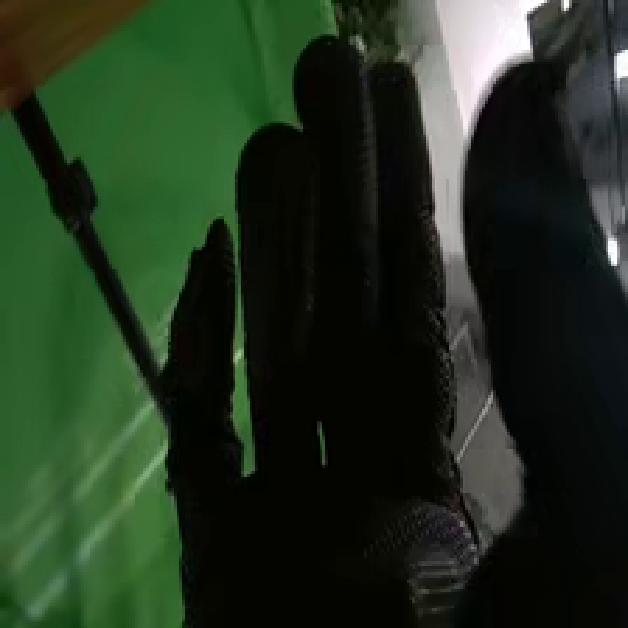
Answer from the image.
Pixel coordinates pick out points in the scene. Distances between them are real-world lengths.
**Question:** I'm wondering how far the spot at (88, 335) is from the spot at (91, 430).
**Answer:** 189mm

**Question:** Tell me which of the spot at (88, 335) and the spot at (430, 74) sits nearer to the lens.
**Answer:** the spot at (88, 335)

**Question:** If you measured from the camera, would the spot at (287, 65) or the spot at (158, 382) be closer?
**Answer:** the spot at (158, 382)

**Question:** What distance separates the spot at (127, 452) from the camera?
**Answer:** 1151mm

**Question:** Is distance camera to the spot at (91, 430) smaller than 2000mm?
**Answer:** yes

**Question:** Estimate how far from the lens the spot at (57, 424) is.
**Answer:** 1055mm

